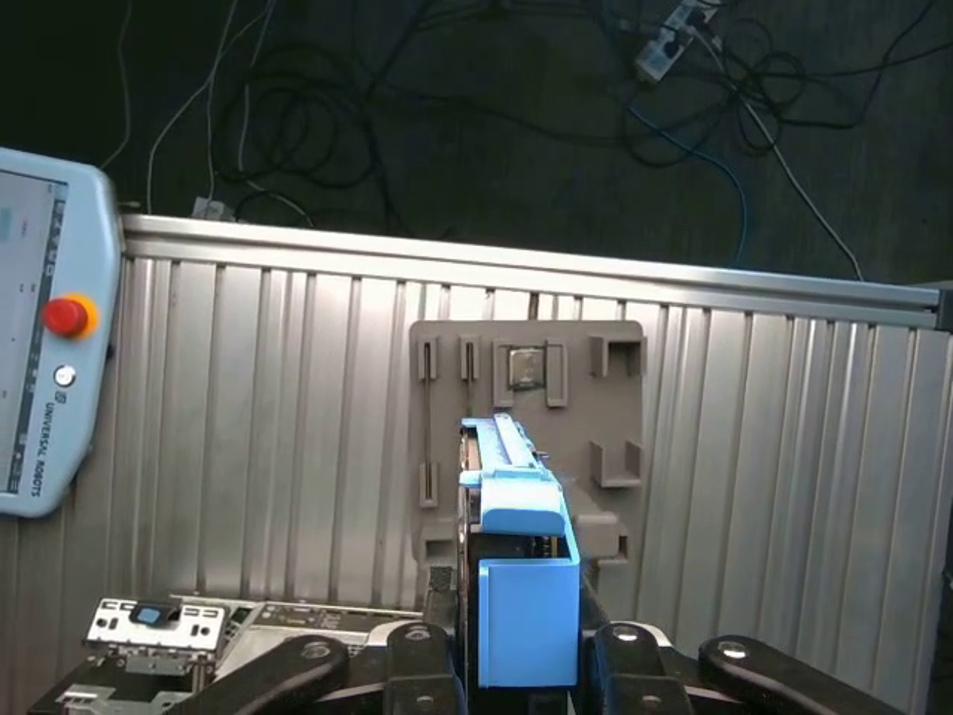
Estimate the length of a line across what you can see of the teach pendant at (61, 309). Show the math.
Actual span ≈ 28.4 cm
Edges: (61, 160), (61, 502)
Span in the image = 502 - 160 = 342 px
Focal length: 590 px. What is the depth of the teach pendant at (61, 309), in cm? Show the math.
Depth = focal length × actual span / span in the image = 590 × 28.4 / 342 = 49.0 cm
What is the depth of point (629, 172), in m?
1.323
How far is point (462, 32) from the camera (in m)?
1.287
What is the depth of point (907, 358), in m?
0.541
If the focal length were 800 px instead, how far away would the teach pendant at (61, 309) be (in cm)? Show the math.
Depth = focal length × actual span / span in the image = 800 × 28.4 / 342 = 66.4 cm
